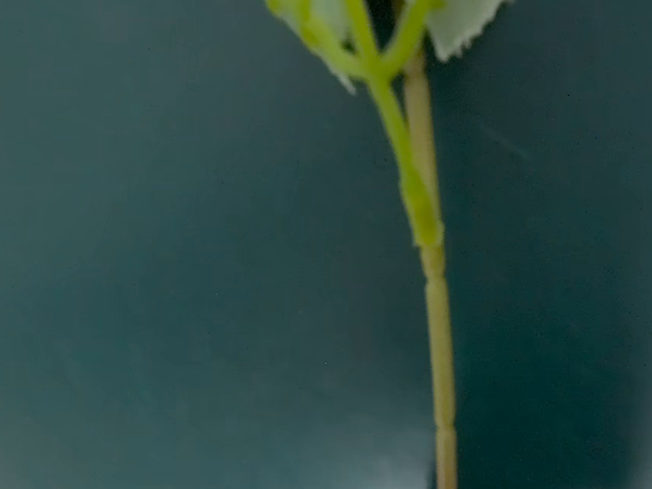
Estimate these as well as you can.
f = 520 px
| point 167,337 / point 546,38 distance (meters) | 0.089 |
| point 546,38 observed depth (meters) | 0.077 |
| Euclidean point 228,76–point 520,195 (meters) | 0.055 |
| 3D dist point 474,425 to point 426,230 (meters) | 0.036 |
